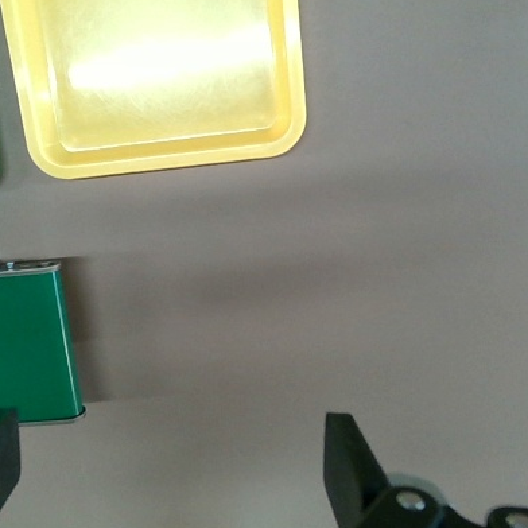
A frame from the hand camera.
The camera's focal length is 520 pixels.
move to the glossy yellow plastic tray at (151, 23) in tool frame ... 42 millimetres to the left / 221 millimetres up / 356 millimetres forward
